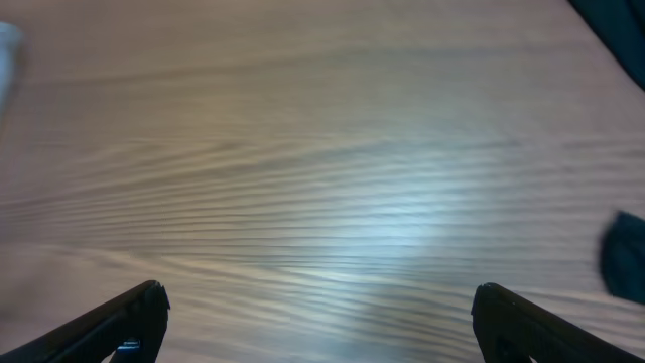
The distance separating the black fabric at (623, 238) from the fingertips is 26cm.
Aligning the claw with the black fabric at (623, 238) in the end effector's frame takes 22cm to the right and 7cm down.
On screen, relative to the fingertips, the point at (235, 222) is higher.
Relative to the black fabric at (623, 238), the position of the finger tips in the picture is lower.
